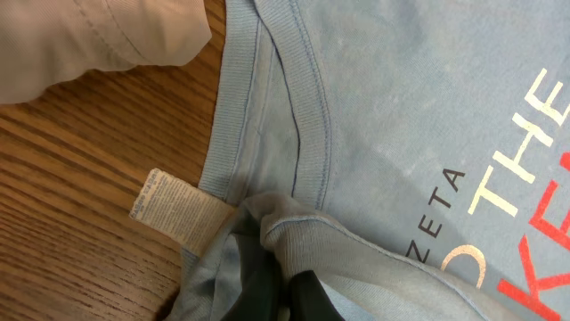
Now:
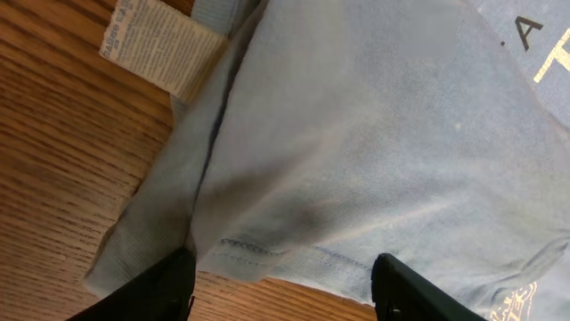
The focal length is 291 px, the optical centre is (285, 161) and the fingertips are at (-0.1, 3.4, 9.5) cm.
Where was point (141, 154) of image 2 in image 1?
[152, 289]
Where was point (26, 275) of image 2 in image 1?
out of view
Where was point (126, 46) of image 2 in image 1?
[148, 209]
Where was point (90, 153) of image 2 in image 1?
[111, 290]
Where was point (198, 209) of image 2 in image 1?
out of view
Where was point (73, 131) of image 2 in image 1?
[101, 273]
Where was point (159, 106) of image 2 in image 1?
[170, 251]
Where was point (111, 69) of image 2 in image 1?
[136, 225]
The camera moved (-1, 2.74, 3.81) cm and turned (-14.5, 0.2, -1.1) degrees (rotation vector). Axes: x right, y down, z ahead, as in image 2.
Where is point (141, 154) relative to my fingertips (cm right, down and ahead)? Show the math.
Match in image 1: (152, 289)
Lens distortion: small
Corrected for the turn = (152, 289) rotated by (14.5, -0.2, 1.1) degrees = (159, 206)
Shift in y = 206 - 154 = 52 px
Pixels from centre = 206 - 161 = 45 px
Depth = (focal length * move down - pixels from centre * move ahead) / shift = (291 * 2.74 - 45 * 3.81) / 52 = (797.34 - 171.45) / 52 = 625.89 / 52 = 12.0 cm
Right of the camera = (x - centre x) * depth / focal length = (141 - 285) * 12.0 / 291 = -5.9 cm
Down from the camera = (y - centre y) * depth / focal length = (154 - 161) * 12.0 / 291 = -0.3 cm
Offset = (right, down, depth) - fingertips = (-5.9, -0.3, 12.0) - (-0.1, 3.4, 9.5) = (-5.8, -3.7, 2.5) cm
Between the fingers? no
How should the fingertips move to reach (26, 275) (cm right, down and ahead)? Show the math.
Match in image 1: out of view, so can't triangulate
Depth ≈ 12.2 cm
Right of the camera ≈ -11.1 cm
Down from the camera ≈ 4.8 cm
Offset = (right, down, depth) - fingertips = (-11.1, 4.8, 12.2) - (-0.1, 3.4, 9.5) = (-11.0, 1.4, 2.7) cm
Between the fingers? no
